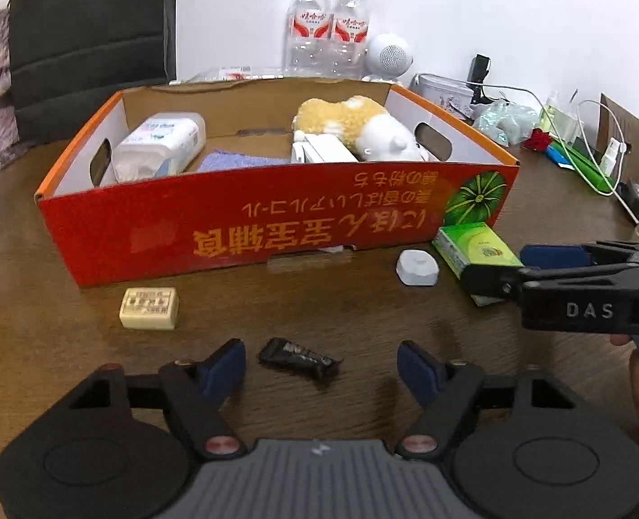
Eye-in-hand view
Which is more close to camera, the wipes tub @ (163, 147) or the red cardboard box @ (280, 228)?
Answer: red cardboard box
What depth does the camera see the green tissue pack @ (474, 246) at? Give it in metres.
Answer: 0.220
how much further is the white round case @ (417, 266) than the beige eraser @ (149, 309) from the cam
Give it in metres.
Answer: 0.051
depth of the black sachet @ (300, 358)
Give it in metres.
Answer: 0.161
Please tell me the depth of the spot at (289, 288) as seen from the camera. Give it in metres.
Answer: 0.200
